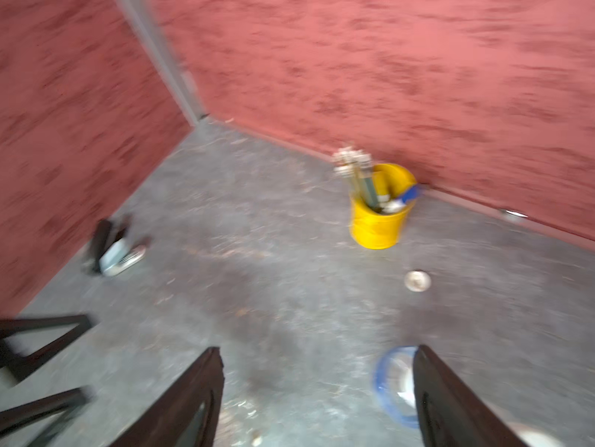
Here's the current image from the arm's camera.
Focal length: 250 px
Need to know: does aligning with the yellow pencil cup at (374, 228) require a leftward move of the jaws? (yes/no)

No

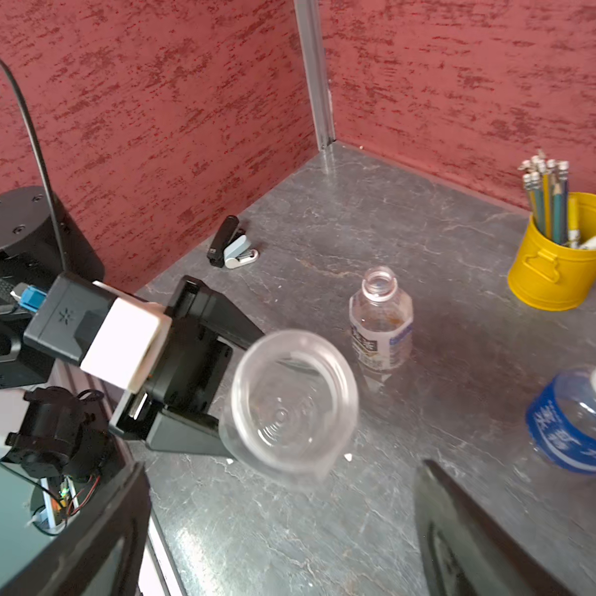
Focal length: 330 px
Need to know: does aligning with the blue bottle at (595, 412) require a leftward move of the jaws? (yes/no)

No

